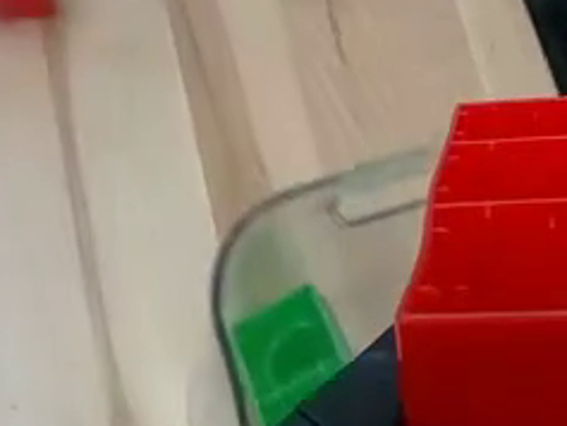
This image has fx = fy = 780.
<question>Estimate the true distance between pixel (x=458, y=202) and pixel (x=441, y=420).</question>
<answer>My estimate is 3.4 cm.</answer>
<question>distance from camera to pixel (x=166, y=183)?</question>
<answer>It's 30.6 cm away.</answer>
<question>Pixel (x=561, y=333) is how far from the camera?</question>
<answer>I'd estimate 6.6 cm.</answer>
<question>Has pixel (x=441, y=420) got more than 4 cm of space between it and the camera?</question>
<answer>Yep.</answer>
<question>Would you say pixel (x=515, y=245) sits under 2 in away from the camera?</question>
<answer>Nope.</answer>
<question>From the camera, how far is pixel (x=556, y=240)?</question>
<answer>Around 8.2 cm.</answer>
